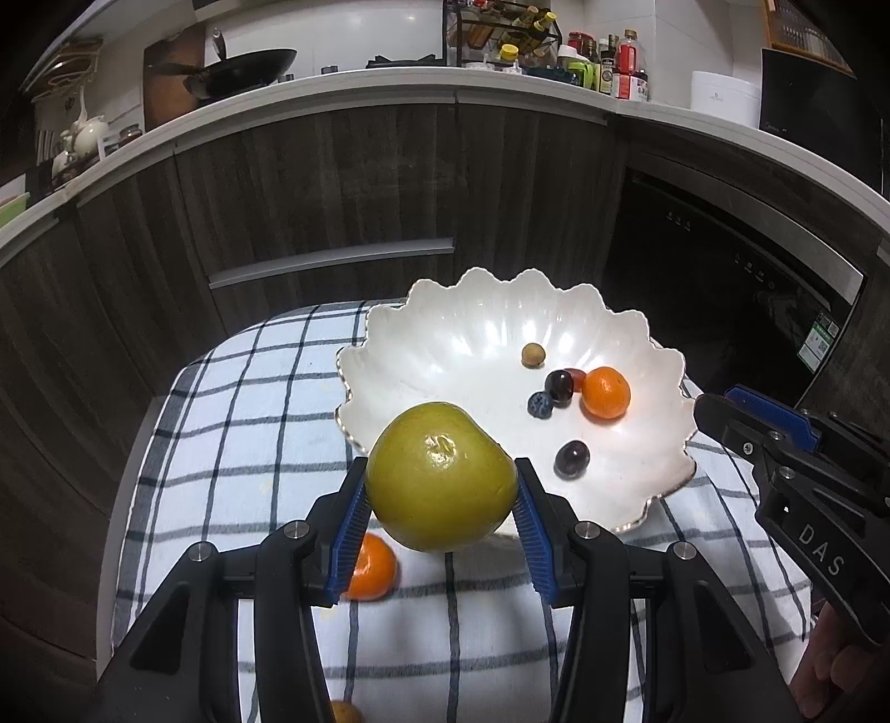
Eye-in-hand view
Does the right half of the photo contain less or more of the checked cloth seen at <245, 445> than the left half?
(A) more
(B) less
(B)

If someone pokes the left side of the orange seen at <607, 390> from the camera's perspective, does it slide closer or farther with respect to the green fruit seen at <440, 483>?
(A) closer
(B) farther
(B)

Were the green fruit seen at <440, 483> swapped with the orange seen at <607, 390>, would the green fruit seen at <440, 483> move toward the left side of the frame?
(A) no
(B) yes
(A)

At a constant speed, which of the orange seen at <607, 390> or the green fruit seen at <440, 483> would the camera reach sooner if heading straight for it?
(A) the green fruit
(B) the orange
(A)

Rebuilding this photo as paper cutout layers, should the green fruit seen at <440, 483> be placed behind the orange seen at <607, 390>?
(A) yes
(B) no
(B)

